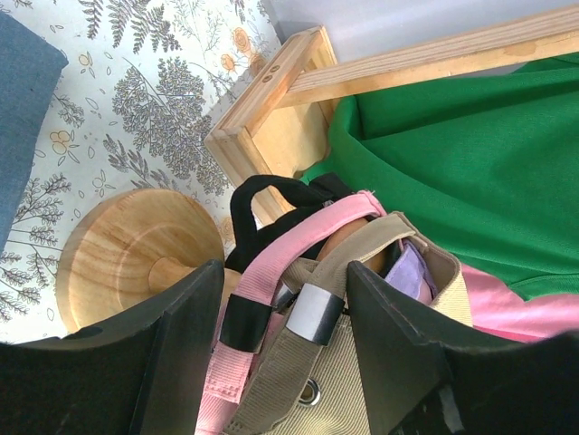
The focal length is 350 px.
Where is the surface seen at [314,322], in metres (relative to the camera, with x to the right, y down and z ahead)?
(0.009, 0.038, 0.136)

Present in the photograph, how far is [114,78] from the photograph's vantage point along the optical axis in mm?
286

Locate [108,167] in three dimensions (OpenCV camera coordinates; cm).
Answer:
(-15.0, -4.5, 28.6)

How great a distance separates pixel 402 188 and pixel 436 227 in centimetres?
6.1

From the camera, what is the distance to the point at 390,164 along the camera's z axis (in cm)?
44.5

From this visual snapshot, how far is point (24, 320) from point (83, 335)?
22.9 cm

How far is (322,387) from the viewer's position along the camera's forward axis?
13.5 centimetres

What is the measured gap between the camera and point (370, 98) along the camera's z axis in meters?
0.481

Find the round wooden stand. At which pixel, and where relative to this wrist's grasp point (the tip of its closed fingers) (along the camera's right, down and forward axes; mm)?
[128,255], offset (-124, 7, 123)

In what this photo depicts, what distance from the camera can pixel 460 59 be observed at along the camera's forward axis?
0.290 meters

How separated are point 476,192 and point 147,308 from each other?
1.281 ft

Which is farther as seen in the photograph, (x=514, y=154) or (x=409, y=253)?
(x=514, y=154)

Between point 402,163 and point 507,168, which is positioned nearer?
point 507,168

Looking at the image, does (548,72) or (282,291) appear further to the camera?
(548,72)

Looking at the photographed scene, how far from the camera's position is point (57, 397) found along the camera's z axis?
50mm

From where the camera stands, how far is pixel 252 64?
423mm

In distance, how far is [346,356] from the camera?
13.7 cm

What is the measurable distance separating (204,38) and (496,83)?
1.007ft
